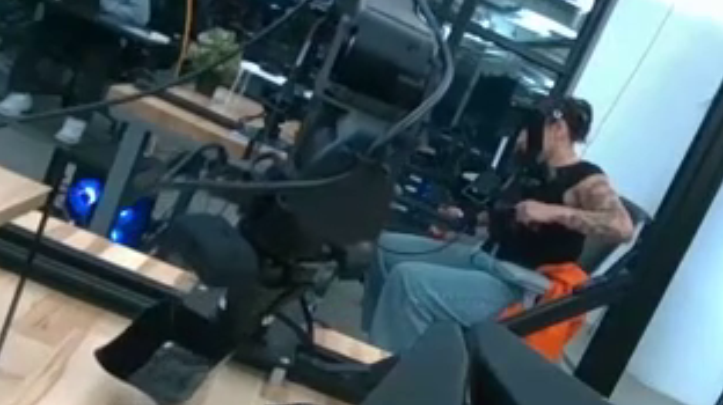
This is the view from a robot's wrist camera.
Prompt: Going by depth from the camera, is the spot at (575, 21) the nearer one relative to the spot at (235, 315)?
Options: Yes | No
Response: No

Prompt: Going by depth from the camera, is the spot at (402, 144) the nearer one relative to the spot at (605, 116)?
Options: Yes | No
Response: Yes

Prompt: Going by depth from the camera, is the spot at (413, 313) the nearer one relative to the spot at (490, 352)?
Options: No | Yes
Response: No

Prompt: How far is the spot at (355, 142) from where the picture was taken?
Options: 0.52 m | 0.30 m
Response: 0.52 m

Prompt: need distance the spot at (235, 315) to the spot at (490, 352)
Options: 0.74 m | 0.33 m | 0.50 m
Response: 0.50 m

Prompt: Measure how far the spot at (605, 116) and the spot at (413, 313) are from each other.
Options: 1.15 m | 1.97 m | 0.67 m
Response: 1.97 m

